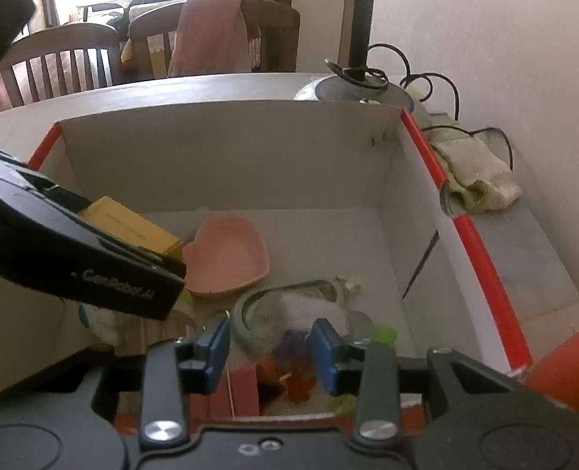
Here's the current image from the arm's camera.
Checking: how far is the box @ 230,161 from my camera right now? Report lengths in centimetres. A rough figure will do. Format: JSON
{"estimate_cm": 29}
Of the pink heart dish @ 226,258 and the cloth @ 476,180, which lies nearer to the camera? Format: JSON
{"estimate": "pink heart dish"}
depth check: point 389,384 vs point 294,289, which is farther
Format: JSON
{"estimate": "point 294,289"}
Estimate depth: point 121,183. Report lengths in centimetres. A rough figure will do. Format: JSON
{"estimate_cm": 29}
Give me the range from the camera to point 256,191. Report lengths in centimetres. A rough figure will do. Format: JSON
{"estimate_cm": 31}
